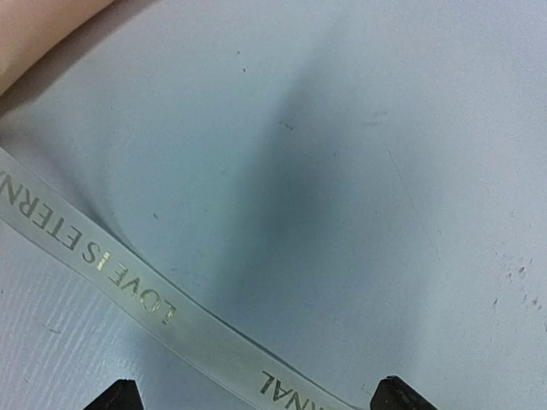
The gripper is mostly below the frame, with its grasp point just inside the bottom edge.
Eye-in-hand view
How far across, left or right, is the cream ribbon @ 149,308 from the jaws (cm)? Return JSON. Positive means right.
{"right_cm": -5.0}
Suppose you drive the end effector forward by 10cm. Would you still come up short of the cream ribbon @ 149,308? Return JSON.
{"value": false}
